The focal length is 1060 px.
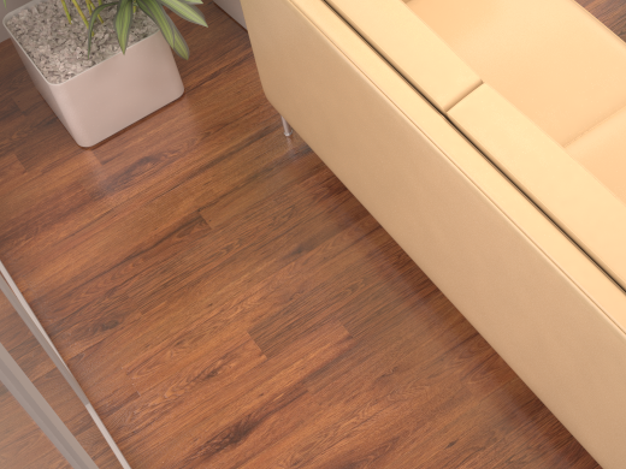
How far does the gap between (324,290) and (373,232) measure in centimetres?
26

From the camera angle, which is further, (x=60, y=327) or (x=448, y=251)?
(x=60, y=327)

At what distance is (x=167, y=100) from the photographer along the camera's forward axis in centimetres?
381

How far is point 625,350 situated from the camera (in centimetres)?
215

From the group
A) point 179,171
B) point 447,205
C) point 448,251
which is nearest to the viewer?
point 447,205

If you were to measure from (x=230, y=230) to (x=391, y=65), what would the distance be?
38.6 inches

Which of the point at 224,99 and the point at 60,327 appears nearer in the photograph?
the point at 60,327

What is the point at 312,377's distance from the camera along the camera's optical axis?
309cm

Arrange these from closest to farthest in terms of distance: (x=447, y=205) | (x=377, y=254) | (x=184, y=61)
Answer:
1. (x=447, y=205)
2. (x=377, y=254)
3. (x=184, y=61)

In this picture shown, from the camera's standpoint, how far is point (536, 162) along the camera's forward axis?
7.83ft

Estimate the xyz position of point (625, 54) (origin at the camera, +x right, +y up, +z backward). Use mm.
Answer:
(905, 519, -3100)

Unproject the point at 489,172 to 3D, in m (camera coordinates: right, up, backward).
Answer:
(0.40, 0.14, -2.43)

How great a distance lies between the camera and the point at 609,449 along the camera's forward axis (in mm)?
2497

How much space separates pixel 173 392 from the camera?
313cm

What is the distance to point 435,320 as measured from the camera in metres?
3.15

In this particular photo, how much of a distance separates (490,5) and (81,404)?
1.71 m

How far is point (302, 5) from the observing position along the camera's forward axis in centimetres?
284

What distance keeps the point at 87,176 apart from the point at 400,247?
1121mm

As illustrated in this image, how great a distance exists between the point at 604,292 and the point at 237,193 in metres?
1.62

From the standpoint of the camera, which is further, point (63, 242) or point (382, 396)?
point (63, 242)

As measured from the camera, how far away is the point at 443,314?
3.15m

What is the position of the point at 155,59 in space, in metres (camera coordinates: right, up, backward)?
(-0.52, 0.58, -3.66)

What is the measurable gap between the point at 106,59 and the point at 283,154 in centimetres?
64
